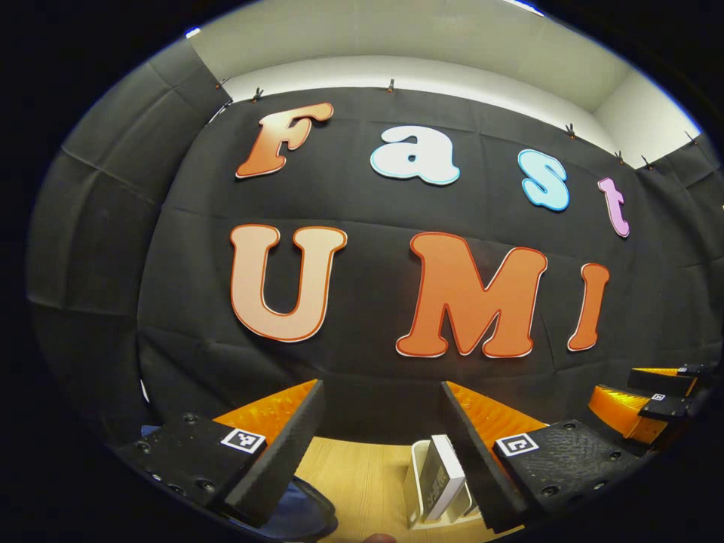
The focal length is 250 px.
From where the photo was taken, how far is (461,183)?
43.4 cm

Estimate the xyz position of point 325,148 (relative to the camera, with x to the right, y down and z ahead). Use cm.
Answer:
(-8.8, -31.1, 47.3)

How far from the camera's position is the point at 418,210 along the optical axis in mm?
445

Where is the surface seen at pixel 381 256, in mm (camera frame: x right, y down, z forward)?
(37, -33, 452)

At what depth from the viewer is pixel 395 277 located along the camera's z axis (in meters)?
0.45

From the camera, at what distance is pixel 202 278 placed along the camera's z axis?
0.49 meters

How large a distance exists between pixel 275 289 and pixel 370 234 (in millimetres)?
229

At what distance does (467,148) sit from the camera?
1.432 ft

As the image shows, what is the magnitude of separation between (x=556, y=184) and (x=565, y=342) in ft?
1.45

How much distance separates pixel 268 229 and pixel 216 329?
0.966 ft

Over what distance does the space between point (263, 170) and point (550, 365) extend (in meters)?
0.85

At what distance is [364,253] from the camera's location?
457 millimetres

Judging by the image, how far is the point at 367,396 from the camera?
448 mm

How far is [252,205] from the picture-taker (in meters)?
0.49

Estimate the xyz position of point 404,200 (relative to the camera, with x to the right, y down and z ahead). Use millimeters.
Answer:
(81, -159, 449)

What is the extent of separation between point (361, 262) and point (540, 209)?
1.392ft

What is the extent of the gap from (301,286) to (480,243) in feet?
1.19

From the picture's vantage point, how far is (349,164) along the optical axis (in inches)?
18.33
